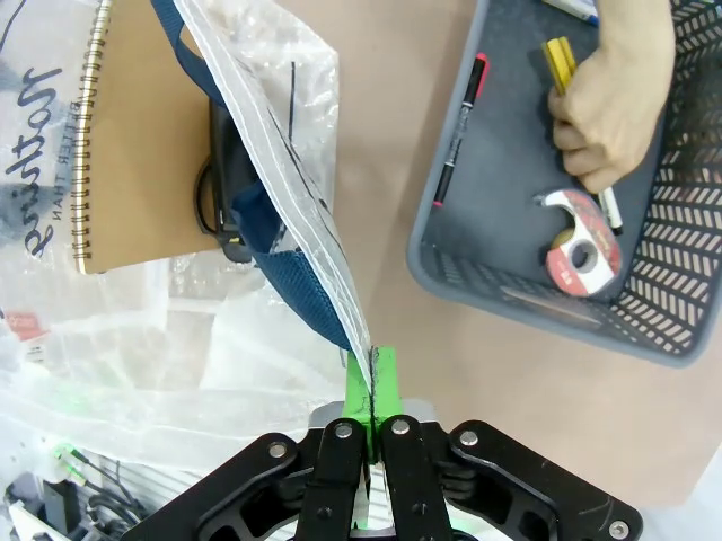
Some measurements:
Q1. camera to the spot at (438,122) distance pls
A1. 12.6 inches

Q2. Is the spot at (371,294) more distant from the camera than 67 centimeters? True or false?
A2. False

